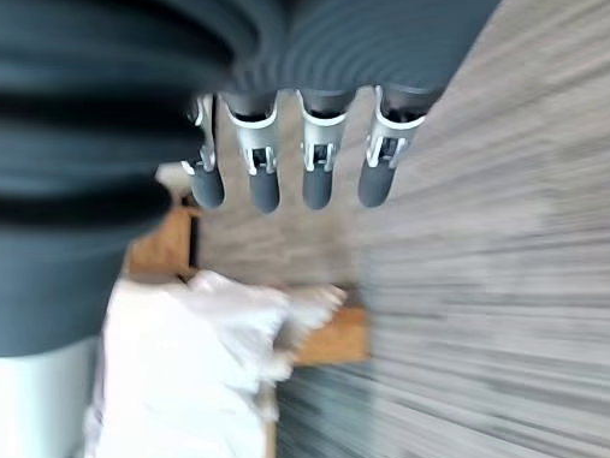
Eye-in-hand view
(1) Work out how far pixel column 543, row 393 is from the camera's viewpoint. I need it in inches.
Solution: It's about 25 in away.
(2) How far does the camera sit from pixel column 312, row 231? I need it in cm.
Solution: 119 cm, roughly.
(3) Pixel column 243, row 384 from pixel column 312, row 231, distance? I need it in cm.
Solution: Roughly 58 cm in a straight line.
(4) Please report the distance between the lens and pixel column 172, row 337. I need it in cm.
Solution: 66 cm, roughly.
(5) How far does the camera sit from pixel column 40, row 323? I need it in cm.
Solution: The camera is 7 cm from pixel column 40, row 323.
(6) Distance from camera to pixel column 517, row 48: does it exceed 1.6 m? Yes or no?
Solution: No
